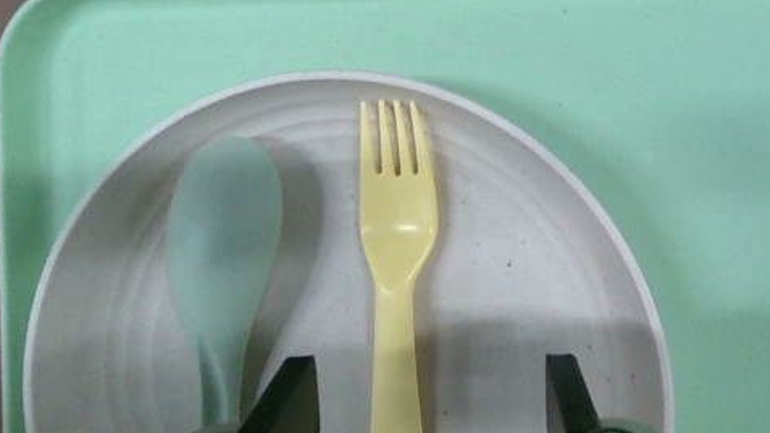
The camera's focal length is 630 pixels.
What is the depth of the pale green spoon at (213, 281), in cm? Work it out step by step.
Real size ≈ 2.9 cm
Edge pixels: (168, 281), (267, 281)
Apparent size = 267 - 168 = 99 px
Depth = focal length · real size / apparent size = 630 · 2.9 / 99 = 18.5 cm
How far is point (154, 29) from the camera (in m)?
0.217
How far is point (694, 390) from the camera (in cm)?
20.0
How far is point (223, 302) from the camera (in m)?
0.190
